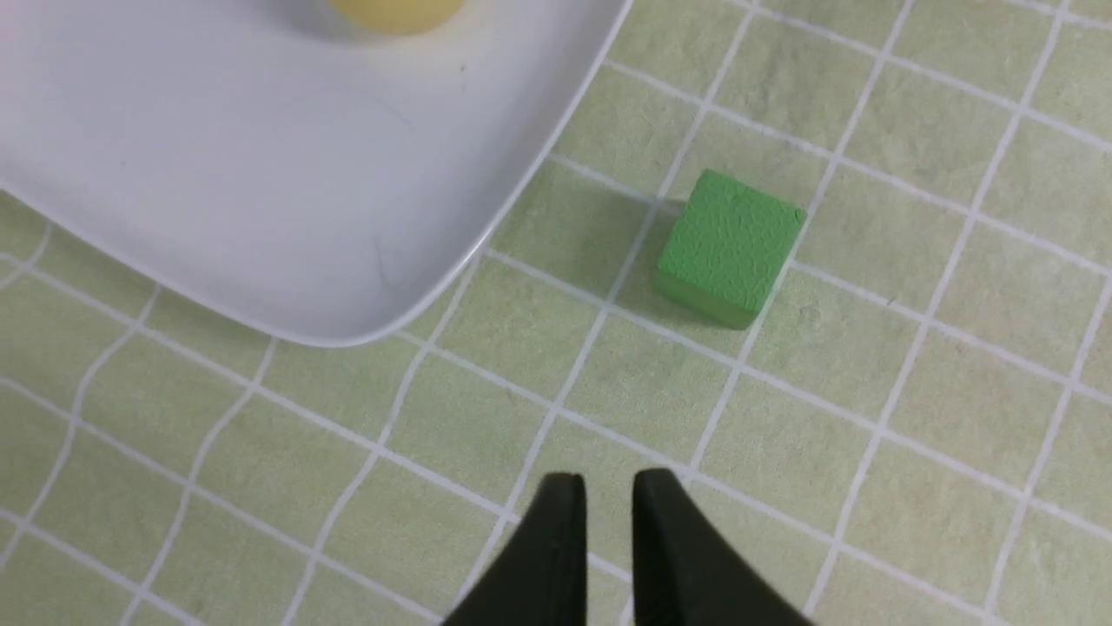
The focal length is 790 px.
**Question:** Do you know how wide the green cube is?
**Answer:** Close to 3.4 cm.

